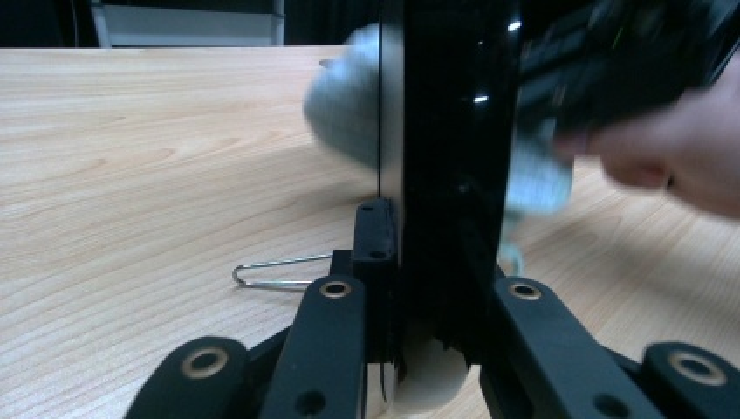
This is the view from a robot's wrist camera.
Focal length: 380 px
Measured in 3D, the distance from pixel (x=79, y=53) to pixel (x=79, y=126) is 16.6 cm.
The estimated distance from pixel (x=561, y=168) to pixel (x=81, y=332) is 23.7 cm.
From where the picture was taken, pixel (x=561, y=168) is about 19.9 cm away.
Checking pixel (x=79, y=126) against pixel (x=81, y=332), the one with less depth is pixel (x=81, y=332).
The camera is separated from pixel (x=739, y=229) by 34.0 cm.
